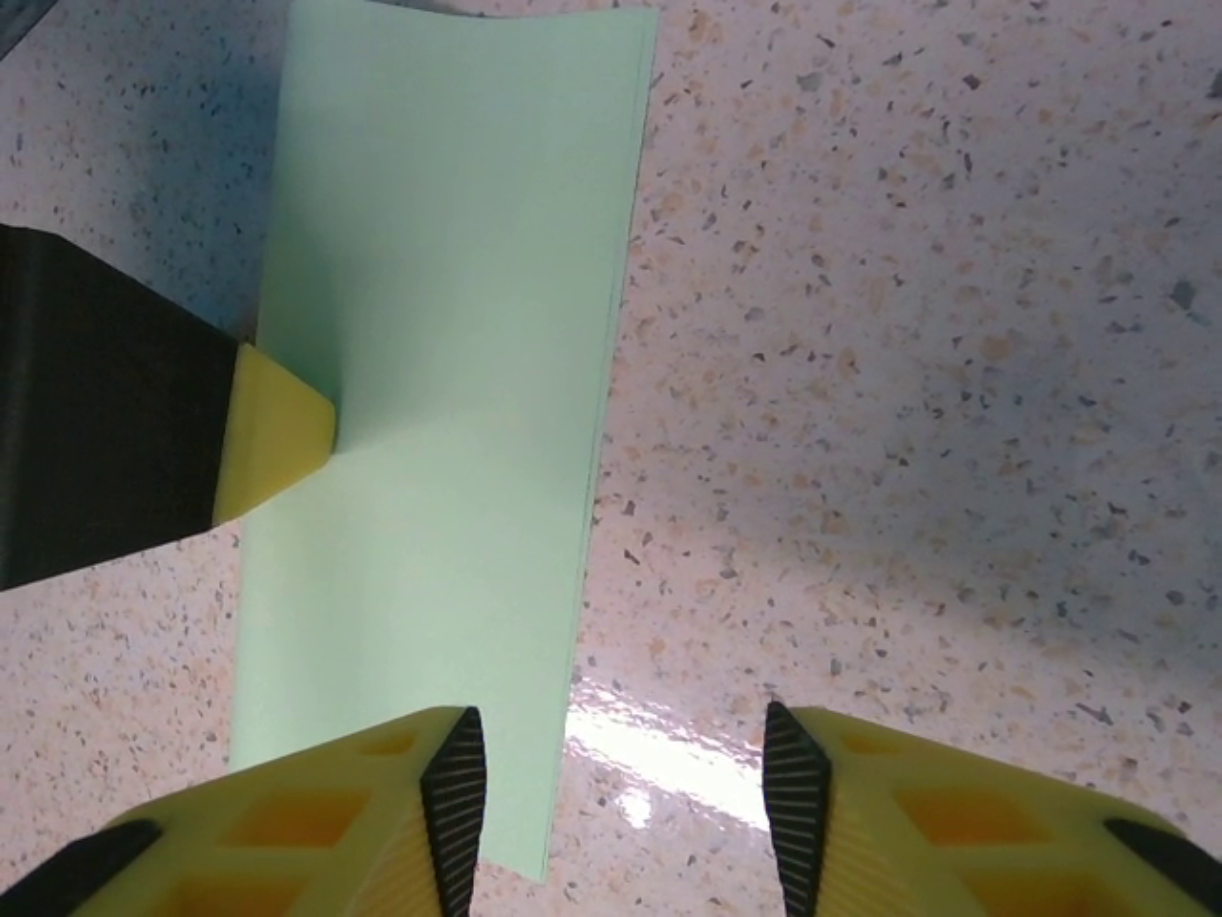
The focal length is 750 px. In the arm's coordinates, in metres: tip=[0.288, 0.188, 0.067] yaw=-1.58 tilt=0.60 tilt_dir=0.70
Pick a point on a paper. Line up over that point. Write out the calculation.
Paper: pixel (455, 153)
Going straight down, the gripper lands at: (746, 637)
Gap right in the picture: about -0.065 m
Gap up in the picture: about 0.105 m
Picture right, in the arm's axes = (cos(yaw), sin(yaw)) = (cos(-1.58), sin(-1.58)) = (-0.009, -1.000)
Picture up, in the arm's axes = (-sin(yaw), cos(yaw)) = (1.000, -0.009)
Move = gap right * picture right + gap up * picture up = -0.065 * (-0.009, -1.000) + 0.105 * (1.000, -0.009) = (0.106, 0.064) m
New position = tip + move = (0.288, 0.188) + (0.106, 0.064) = (0.394, 0.252) m
Distance to move = sqrt(0.106^2 + 0.064^2) = 0.124 m
Lined up before moving (within 0.02 m)? 0.124 >= 0.02, so no
